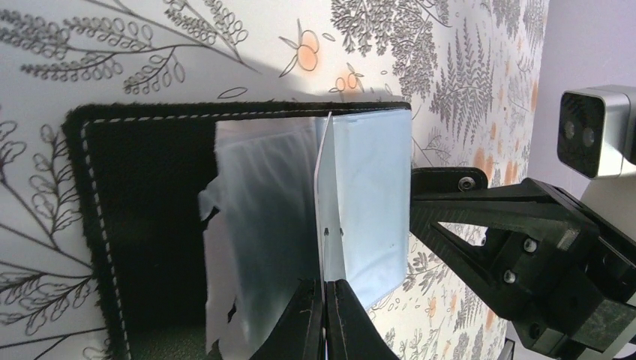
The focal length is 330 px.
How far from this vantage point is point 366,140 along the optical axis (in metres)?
0.137

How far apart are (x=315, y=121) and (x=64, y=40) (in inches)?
2.99

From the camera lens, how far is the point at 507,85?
0.366m

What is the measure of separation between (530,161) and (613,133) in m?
0.512

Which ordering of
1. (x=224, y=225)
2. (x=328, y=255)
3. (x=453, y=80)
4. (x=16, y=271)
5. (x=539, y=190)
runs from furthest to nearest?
(x=453, y=80), (x=539, y=190), (x=328, y=255), (x=224, y=225), (x=16, y=271)

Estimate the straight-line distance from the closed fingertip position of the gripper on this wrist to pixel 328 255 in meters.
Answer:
0.035

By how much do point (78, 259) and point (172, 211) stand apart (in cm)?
2.3

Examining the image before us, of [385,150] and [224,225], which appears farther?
[385,150]

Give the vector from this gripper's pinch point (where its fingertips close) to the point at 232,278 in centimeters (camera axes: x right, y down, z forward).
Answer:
(-3.0, -0.2, 1.0)

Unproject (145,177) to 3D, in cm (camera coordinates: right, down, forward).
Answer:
(-4.5, 0.0, 8.3)

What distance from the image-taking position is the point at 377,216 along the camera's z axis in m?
0.151

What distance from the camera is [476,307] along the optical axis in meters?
0.378

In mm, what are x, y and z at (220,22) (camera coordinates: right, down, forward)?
(-29, -46, 95)

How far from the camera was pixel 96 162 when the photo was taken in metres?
0.075

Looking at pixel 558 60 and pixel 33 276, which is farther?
pixel 558 60

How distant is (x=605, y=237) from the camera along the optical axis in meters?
0.161

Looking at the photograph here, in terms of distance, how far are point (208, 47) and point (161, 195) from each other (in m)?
0.044

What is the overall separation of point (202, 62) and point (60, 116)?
3.7cm

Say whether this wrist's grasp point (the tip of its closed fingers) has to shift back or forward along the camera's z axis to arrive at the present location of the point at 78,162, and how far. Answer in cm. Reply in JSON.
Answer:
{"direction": "back", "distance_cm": 2.3}

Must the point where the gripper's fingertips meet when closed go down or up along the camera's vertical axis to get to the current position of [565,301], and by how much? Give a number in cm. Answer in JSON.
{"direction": "down", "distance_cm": 2.5}

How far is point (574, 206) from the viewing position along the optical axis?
17.6 centimetres

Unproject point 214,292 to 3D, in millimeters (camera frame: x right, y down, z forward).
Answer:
(-33, 35, 101)

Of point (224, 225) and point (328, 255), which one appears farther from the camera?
point (328, 255)

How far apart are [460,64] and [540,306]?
0.570 ft

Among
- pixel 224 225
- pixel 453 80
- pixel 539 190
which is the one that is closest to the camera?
pixel 224 225

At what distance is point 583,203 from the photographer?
0.191m

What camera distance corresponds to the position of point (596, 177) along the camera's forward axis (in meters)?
0.160
